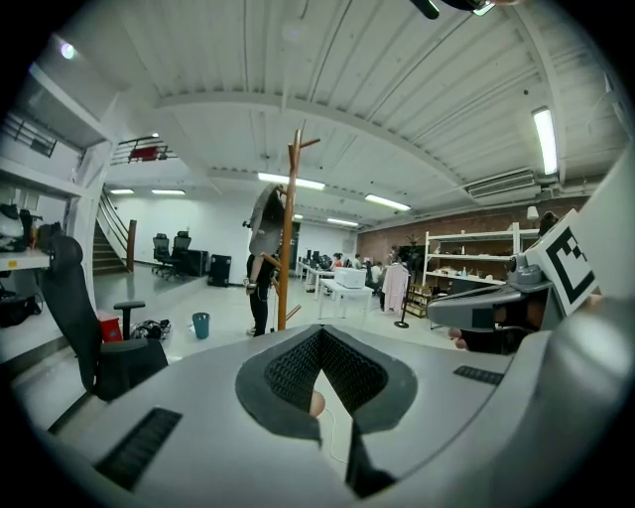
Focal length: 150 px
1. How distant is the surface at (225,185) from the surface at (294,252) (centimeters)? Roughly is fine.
roughly 321 centimeters
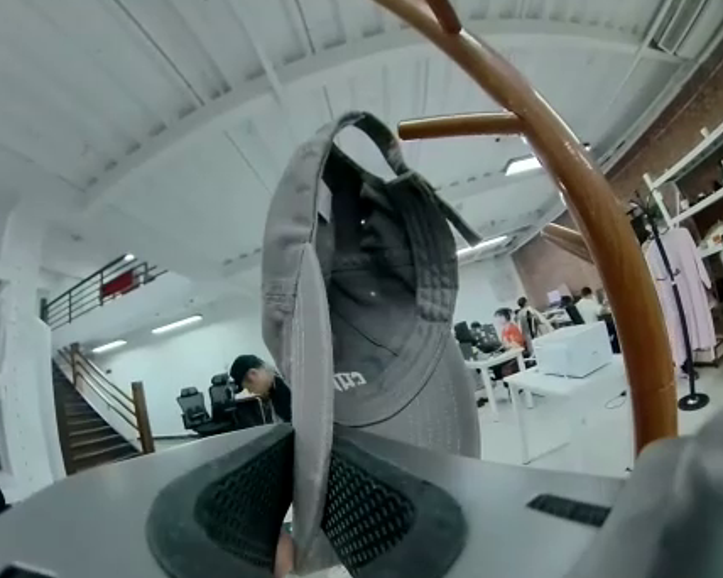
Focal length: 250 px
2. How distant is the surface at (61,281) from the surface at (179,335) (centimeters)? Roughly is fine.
roughly 321 centimeters
